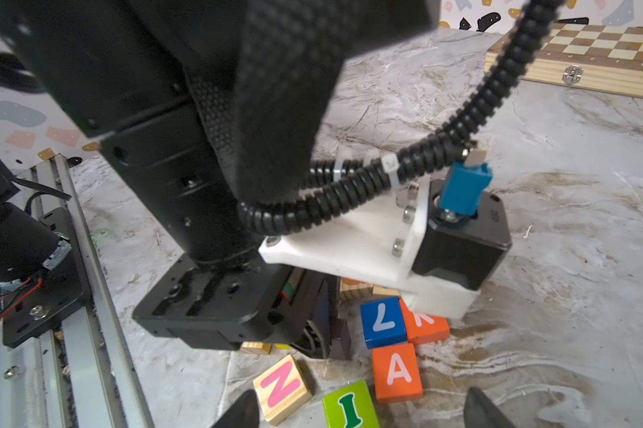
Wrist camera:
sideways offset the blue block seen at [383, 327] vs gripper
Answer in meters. 0.014 m to the right
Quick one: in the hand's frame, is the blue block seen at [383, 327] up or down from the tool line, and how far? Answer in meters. 0.051 m down
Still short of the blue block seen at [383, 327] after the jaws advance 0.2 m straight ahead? no
